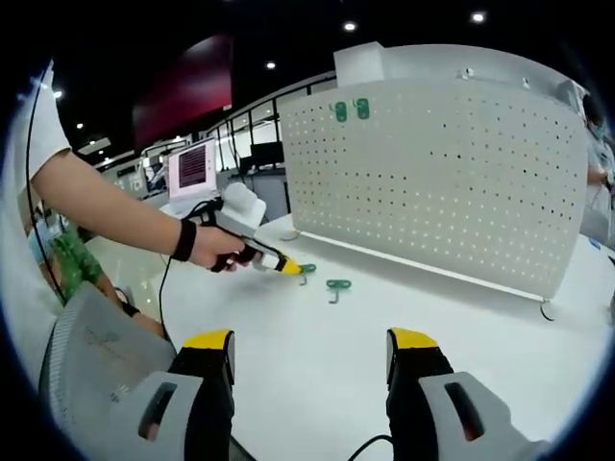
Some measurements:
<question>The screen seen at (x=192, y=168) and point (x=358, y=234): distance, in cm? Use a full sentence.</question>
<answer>The actual distance between the screen seen at (x=192, y=168) and point (x=358, y=234) is close to 72.4 cm.</answer>
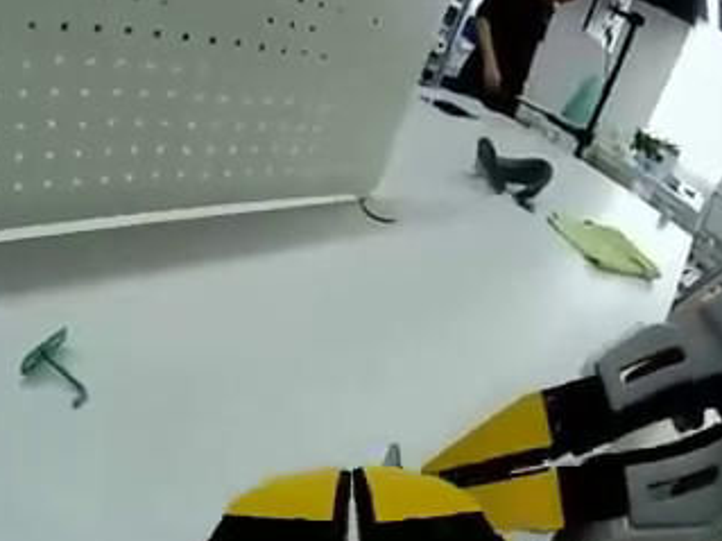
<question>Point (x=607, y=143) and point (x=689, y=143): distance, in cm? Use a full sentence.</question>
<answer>The actual distance between point (x=607, y=143) and point (x=689, y=143) is close to 232.4 cm.</answer>
